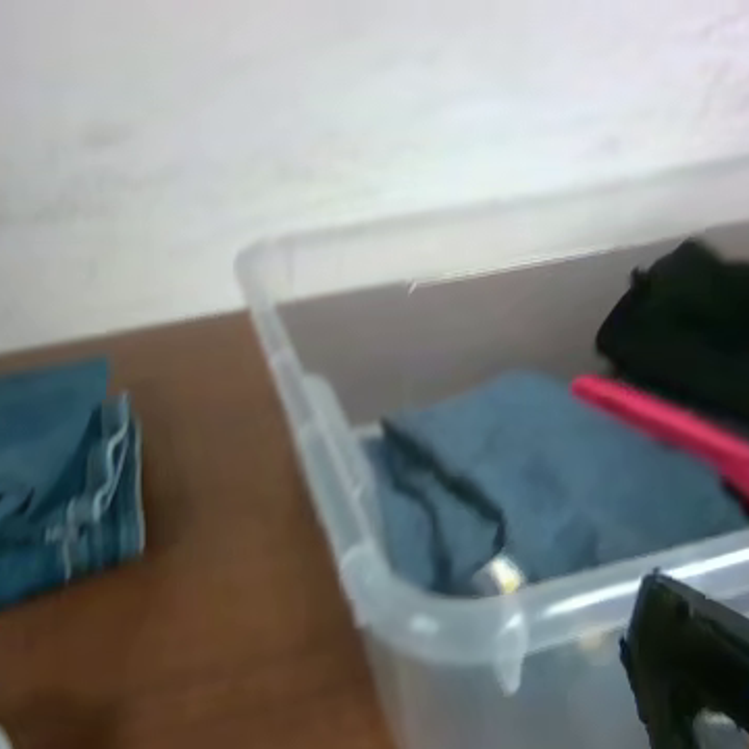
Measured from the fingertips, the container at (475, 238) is three hundred thirty-two millimetres away.
